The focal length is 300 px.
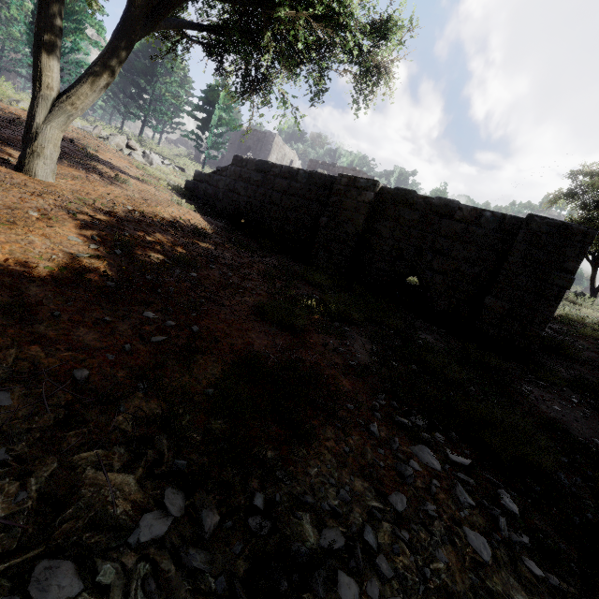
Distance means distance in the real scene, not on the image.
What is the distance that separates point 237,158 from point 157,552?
39.4 feet

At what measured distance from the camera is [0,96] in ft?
38.7

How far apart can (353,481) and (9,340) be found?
9.03 ft

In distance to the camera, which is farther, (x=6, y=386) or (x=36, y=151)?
(x=36, y=151)

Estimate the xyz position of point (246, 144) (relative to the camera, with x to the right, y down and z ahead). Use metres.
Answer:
(-6.14, -17.97, 34.75)

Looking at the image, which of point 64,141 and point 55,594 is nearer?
point 55,594

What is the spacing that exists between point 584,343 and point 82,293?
12.3 meters

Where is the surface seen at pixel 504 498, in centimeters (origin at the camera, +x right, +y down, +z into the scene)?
(179, 174, 262)

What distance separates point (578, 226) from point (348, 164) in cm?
6750

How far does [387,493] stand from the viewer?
226 centimetres

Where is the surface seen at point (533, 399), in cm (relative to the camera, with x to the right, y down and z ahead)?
(394, 168, 505)

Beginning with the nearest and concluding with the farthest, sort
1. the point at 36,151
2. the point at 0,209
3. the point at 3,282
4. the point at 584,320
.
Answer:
the point at 3,282, the point at 0,209, the point at 36,151, the point at 584,320

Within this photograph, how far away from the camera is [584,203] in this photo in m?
19.6

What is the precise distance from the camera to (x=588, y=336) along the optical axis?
9.71 metres

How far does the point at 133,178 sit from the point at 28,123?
4.33 meters

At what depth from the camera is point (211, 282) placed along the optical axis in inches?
195

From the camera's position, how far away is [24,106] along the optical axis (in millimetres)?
11617

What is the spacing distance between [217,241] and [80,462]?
21.7ft

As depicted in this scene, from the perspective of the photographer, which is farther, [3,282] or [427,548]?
[3,282]

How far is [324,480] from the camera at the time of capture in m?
2.17

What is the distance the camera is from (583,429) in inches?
177

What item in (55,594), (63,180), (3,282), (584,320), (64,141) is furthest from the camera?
(584,320)

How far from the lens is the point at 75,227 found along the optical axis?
14.3 ft
